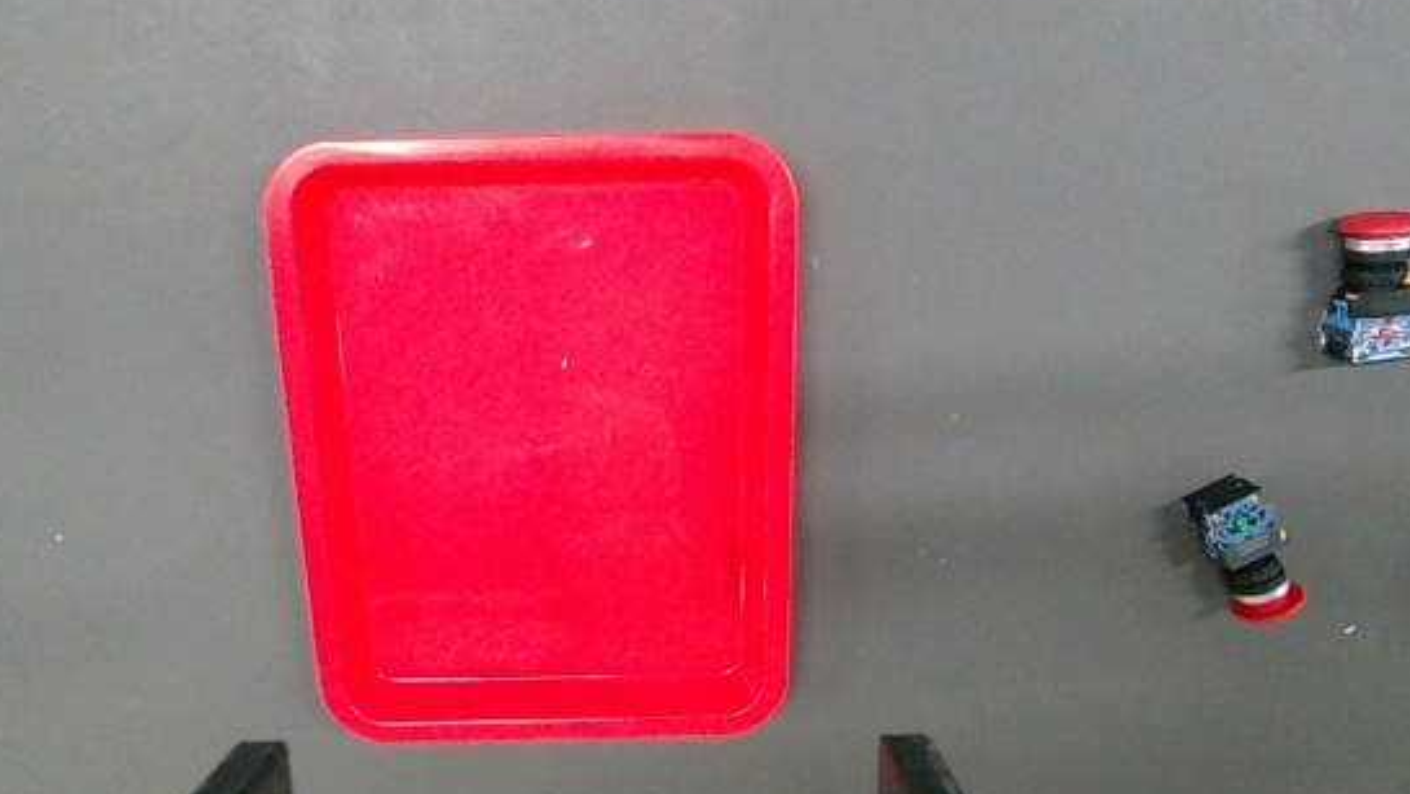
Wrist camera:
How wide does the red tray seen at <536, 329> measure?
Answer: 0.268 metres.
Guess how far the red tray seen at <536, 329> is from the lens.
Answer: 0.539 metres.
